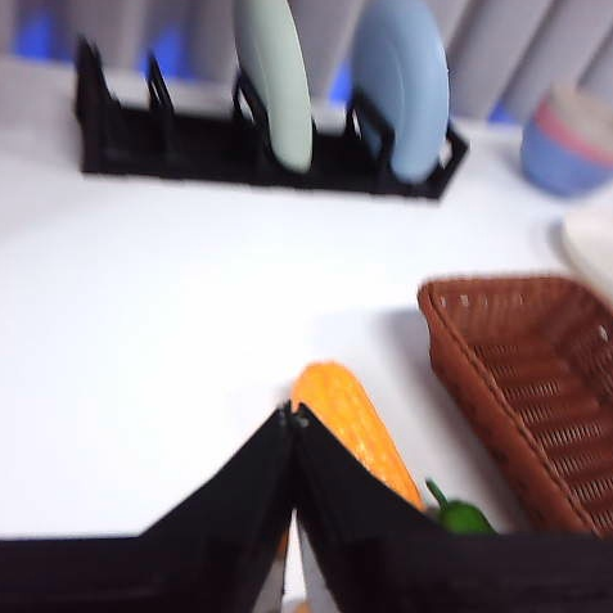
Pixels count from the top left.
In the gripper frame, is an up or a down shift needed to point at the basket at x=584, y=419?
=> It's down in the gripper's frame.
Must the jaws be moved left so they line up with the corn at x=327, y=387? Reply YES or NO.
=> NO
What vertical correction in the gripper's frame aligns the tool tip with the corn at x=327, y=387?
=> Shift 10 cm down.
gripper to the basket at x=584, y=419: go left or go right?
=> Going by the photo, right.
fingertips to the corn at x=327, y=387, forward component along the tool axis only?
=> Approximately 21 cm.
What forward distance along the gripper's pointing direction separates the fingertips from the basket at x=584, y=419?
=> Close to 28 cm.
